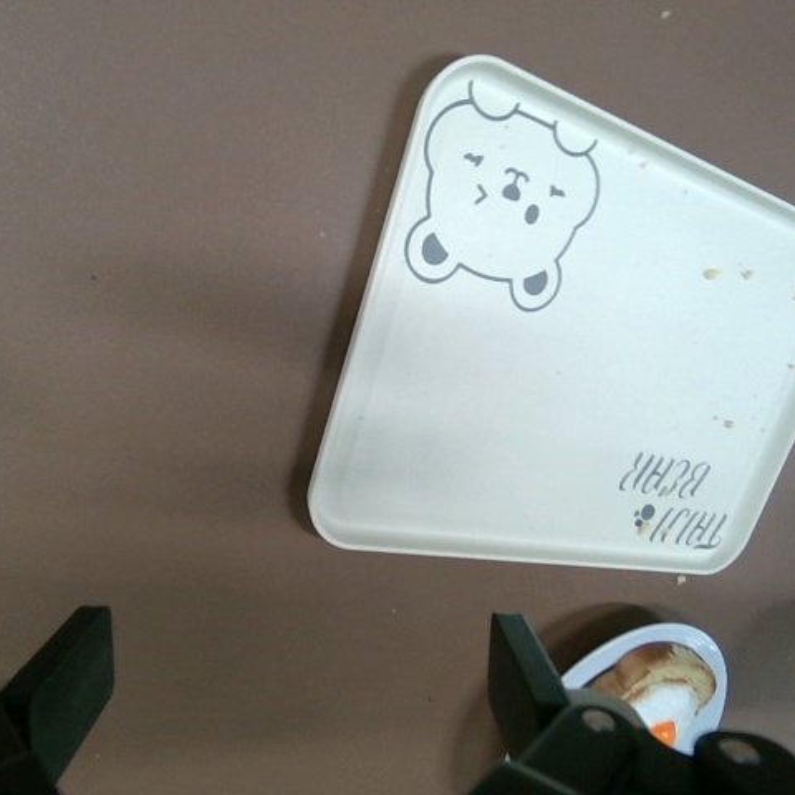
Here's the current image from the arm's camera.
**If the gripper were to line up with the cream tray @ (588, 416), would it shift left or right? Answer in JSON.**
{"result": "right"}

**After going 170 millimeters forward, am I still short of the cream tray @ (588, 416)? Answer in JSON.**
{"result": true}

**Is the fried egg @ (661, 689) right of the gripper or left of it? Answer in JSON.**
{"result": "right"}

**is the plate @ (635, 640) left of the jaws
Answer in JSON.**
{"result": false}

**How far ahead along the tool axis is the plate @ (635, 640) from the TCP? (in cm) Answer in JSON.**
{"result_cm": 28.0}

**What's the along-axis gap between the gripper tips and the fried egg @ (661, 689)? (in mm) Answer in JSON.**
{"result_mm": 276}

